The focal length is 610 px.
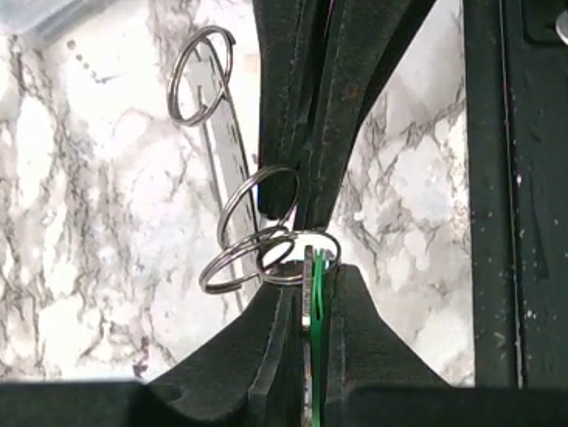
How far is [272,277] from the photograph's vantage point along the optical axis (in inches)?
5.18

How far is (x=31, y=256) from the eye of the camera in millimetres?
409

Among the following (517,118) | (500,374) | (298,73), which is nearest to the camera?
(298,73)

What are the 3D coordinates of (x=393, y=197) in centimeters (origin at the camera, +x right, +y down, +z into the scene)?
(7.2, -1.0, 39.6)

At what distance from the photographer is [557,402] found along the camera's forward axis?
32 millimetres

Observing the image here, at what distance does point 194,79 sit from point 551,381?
1.001 feet

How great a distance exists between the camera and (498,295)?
383 mm

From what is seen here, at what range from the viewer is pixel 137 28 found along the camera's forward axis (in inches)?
17.06

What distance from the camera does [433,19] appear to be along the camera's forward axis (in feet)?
1.37

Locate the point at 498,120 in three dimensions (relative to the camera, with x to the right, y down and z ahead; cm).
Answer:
(14.7, -6.4, 40.2)

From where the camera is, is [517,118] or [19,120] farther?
[19,120]

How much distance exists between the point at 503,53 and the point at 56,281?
0.34 metres

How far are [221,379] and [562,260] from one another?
0.35 metres

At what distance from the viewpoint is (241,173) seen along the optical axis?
1.334ft

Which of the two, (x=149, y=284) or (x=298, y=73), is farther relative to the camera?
(x=149, y=284)

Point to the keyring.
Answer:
(252,201)

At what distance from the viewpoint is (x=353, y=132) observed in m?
0.13

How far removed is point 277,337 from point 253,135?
325 mm
